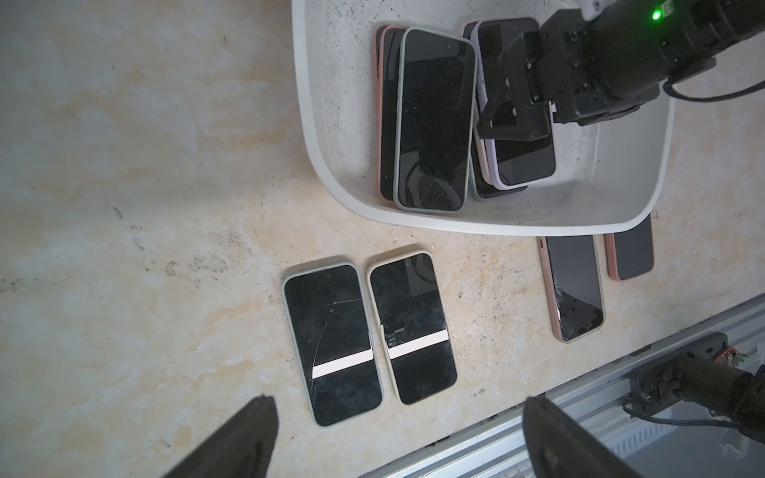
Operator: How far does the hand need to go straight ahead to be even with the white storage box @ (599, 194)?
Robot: 9.5 in or so.
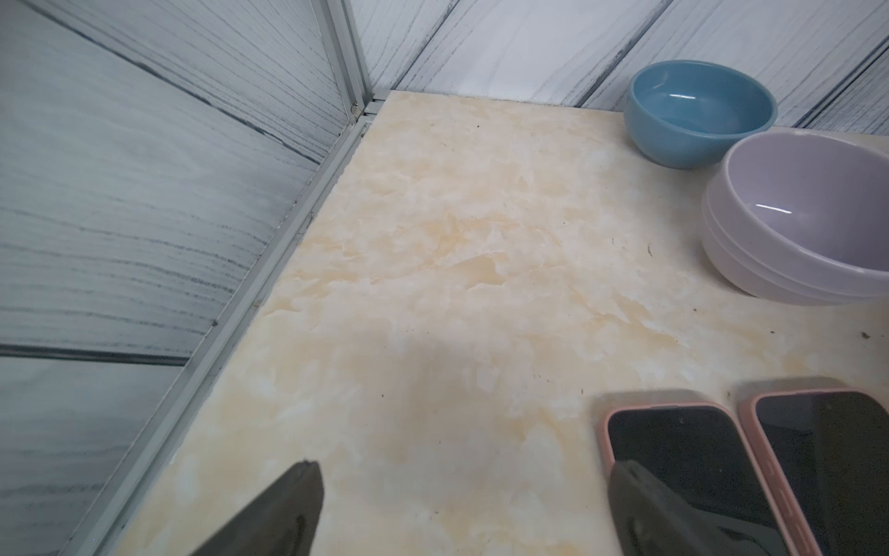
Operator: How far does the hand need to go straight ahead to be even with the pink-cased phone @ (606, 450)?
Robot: 2.0 in or so.
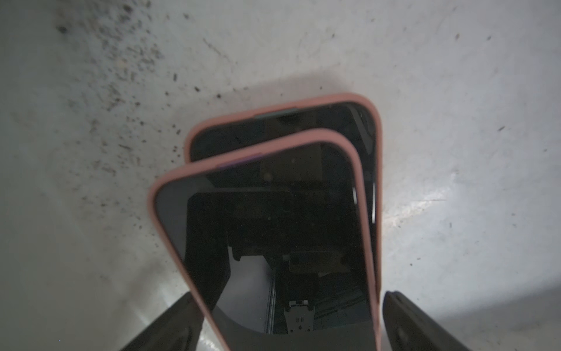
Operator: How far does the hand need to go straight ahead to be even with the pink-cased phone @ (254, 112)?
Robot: 0.6 in or so.
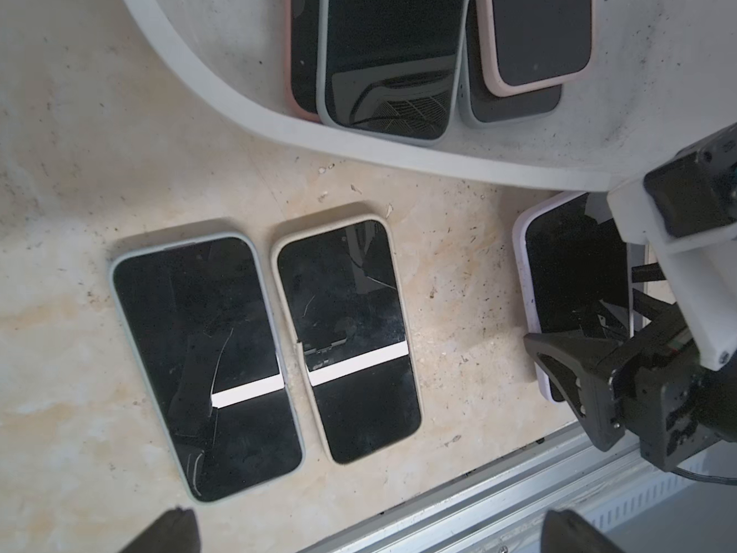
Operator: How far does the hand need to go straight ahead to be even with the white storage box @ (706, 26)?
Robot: 9.0 in or so.
